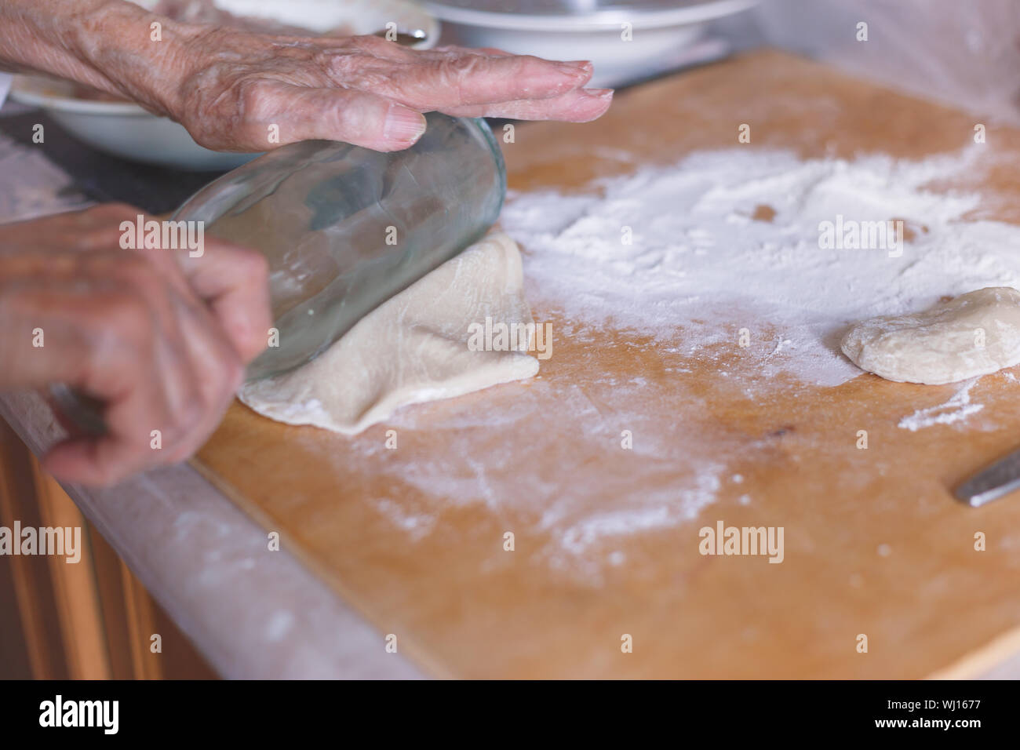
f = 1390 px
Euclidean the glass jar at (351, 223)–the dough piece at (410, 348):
2 in
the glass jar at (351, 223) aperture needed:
3 in
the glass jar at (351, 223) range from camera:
21 in
